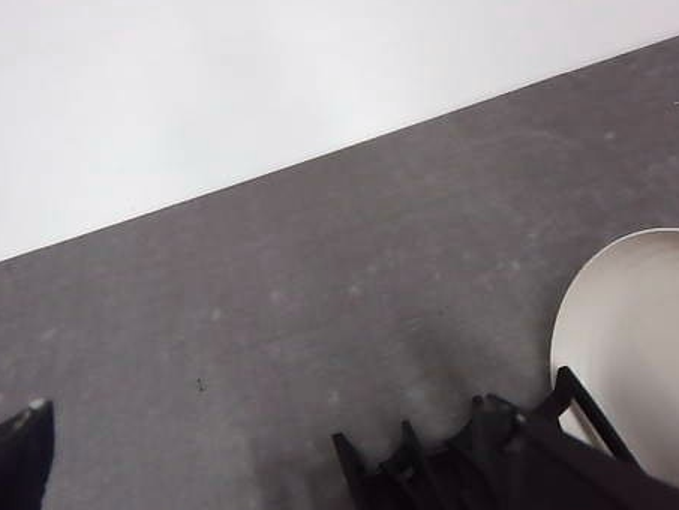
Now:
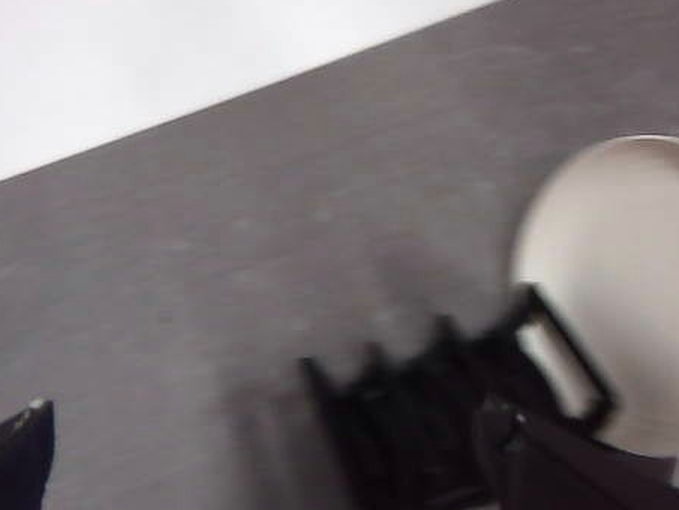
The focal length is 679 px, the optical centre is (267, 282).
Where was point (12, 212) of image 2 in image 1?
[56, 276]
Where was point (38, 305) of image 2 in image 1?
[78, 369]
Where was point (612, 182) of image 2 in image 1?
[643, 274]
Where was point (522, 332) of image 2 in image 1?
[555, 418]
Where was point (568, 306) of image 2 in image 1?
[600, 394]
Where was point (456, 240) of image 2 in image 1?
[488, 320]
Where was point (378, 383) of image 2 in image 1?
[411, 461]
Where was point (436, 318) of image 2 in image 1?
[469, 398]
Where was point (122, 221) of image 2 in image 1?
[161, 289]
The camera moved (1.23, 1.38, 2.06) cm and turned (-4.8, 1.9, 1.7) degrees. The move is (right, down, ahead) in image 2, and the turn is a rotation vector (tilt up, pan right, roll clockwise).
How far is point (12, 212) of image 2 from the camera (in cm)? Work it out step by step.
Match in image 1: (56, 276)
Lens distortion: small
With the camera's turn undone = (56, 276) rotated by (4.8, -1.9, -1.7) degrees = (29, 225)
Parallax in x = 29 − 12 = 17 px
Pixels from centre = 29 − 267 = -238 px
Depth = (focal length × move right − pixels from centre × move ahead) / parallax = (679 × 1.23 − (-238) × 2.06) / 17 = (835.17 − (-490.28)) / 17 = 1325.45 / 17 = 78.0 cm
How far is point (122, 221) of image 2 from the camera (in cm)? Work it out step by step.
Match in image 1: (161, 289)
Lens distortion: small
With the camera's turn undone = (161, 289) rotated by (4.8, -1.9, -1.7) degrees = (137, 235)
Parallax in x = 137 − 122 = 15 px
Pixels from centre = 137 − 267 = -130 px
Depth = (focal length × move right − pixels from centre × move ahead) / parallax = (679 × 1.23 − (-130) × 2.06) / 15 = (835.17 − (-267.8)) / 15 = 1102.97 / 15 = 73.5 cm
